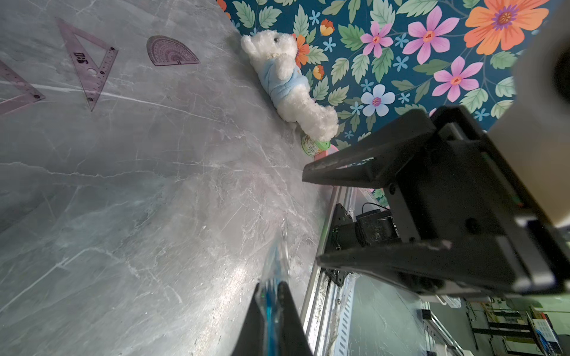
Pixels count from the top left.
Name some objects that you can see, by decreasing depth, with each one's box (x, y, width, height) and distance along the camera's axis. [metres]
1. white teddy bear: [241, 30, 97, 111], 0.466 m
2. clear triangle ruler: [56, 18, 62, 93], 0.272 m

